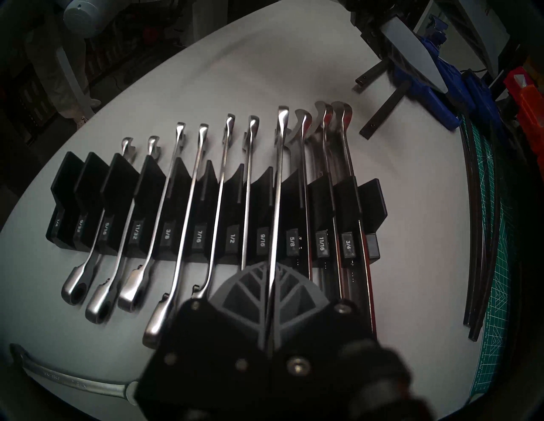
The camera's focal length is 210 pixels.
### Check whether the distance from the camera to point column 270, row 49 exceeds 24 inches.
No

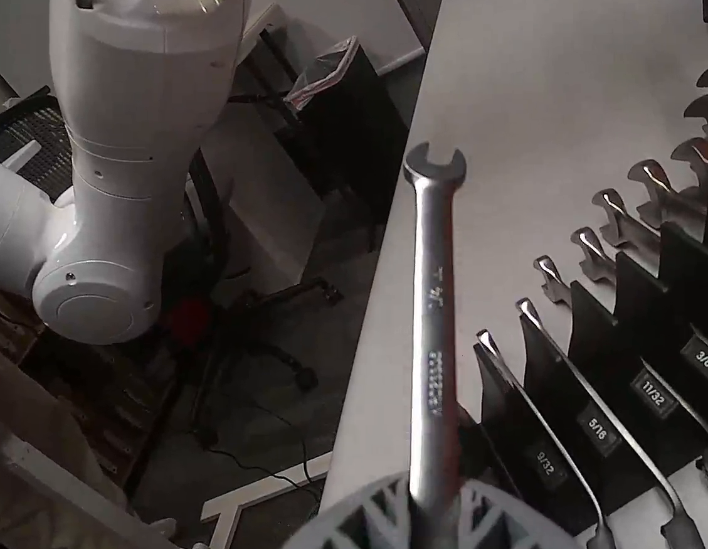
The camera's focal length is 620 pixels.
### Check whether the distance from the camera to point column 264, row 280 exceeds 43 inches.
Yes

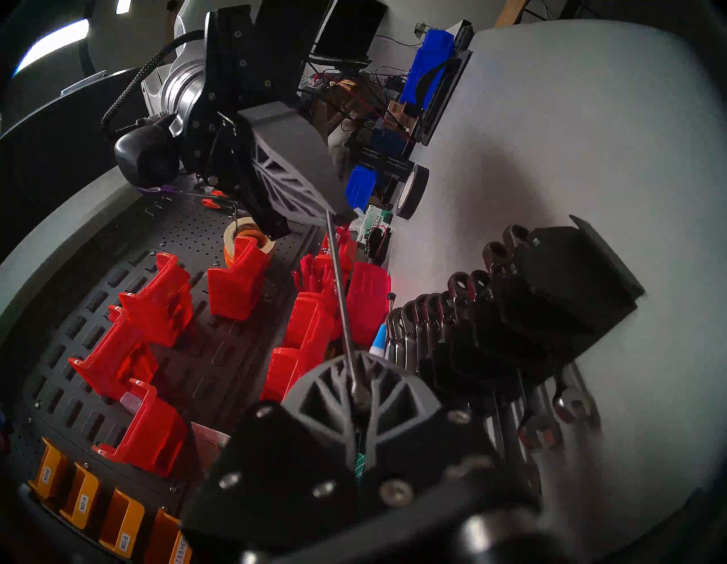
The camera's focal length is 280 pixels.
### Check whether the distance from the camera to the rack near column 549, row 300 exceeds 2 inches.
Yes

